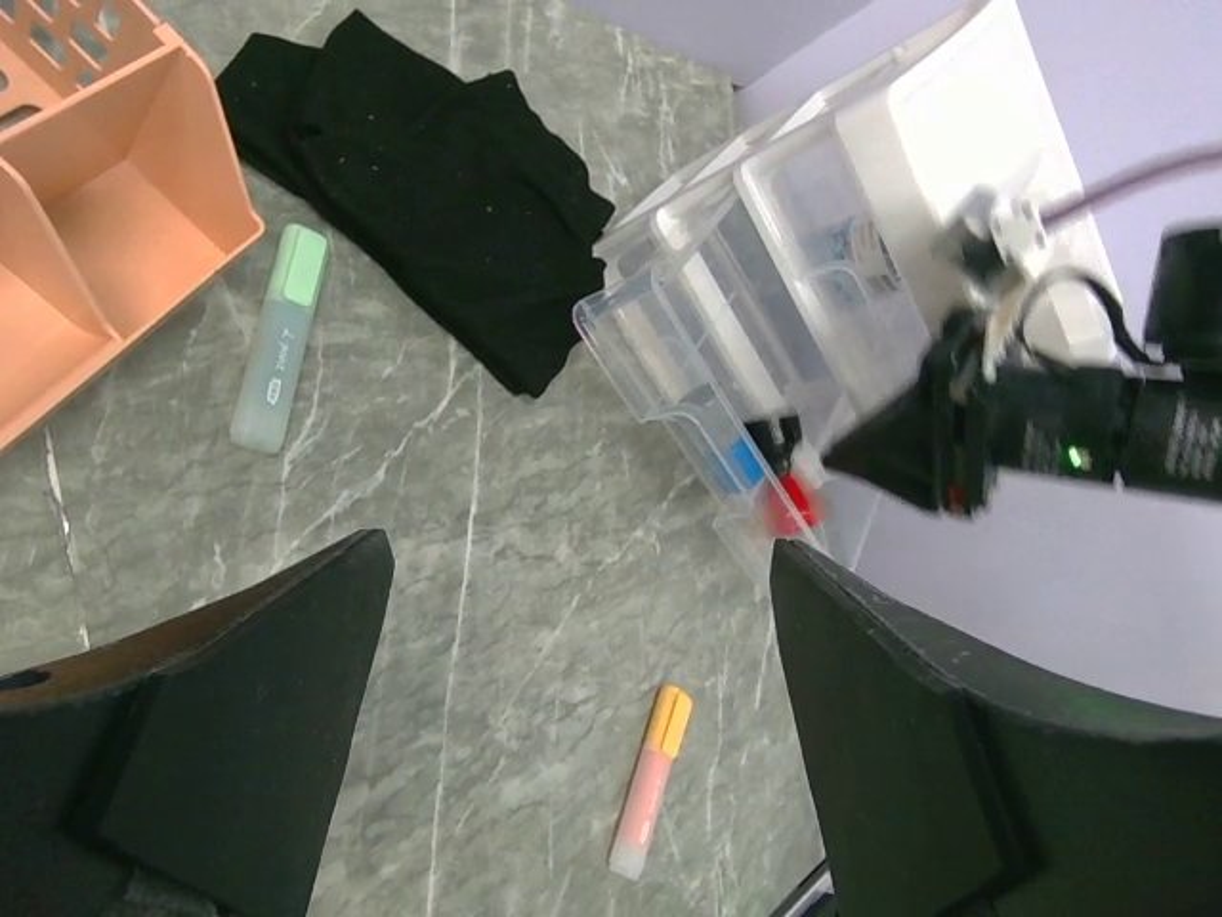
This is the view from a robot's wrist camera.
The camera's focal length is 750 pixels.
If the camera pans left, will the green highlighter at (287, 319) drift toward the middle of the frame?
Yes.

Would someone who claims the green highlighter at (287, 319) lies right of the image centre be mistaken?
Yes.

